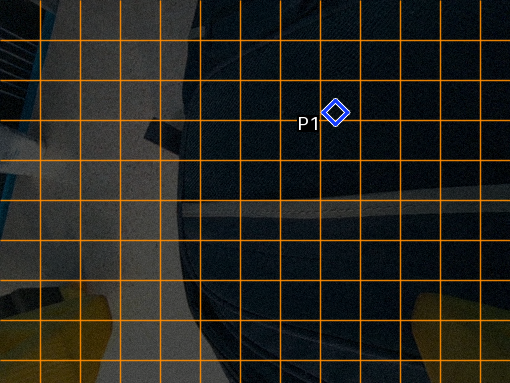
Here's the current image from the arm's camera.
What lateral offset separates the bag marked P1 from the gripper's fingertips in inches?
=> right by 1.4 inches
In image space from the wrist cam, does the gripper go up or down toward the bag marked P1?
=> up
